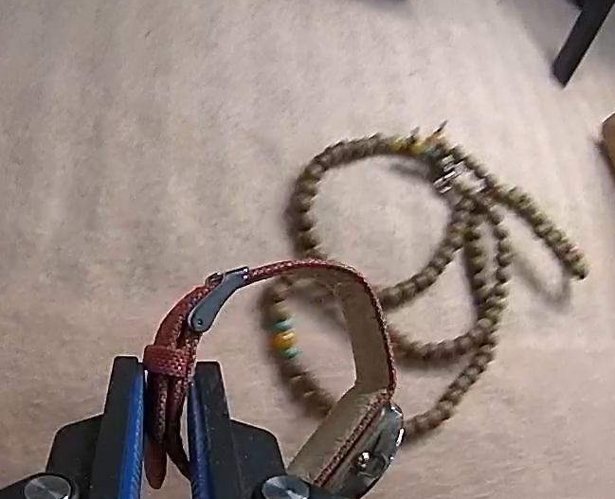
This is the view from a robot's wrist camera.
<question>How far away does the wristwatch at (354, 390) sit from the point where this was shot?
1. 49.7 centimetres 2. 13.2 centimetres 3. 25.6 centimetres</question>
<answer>2</answer>
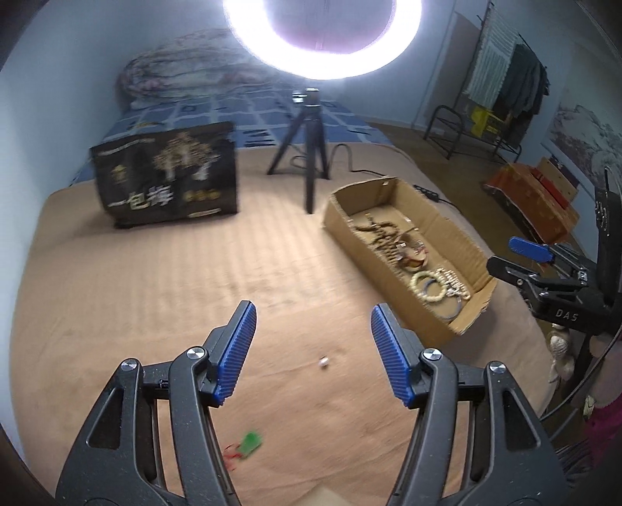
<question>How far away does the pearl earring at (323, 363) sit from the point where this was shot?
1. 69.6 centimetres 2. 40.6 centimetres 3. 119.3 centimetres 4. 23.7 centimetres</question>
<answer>4</answer>
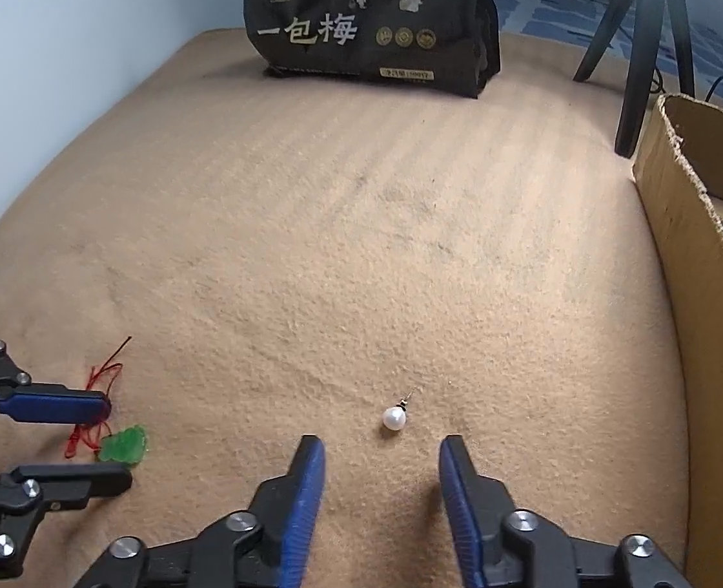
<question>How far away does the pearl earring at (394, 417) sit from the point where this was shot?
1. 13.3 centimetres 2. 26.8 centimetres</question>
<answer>1</answer>
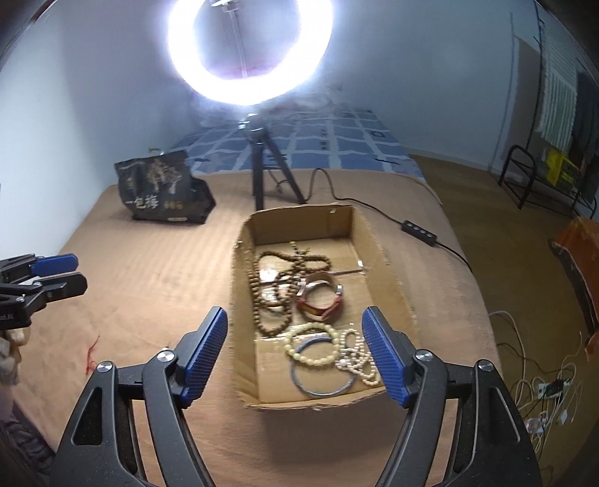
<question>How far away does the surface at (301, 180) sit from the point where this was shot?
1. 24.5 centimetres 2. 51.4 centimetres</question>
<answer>2</answer>
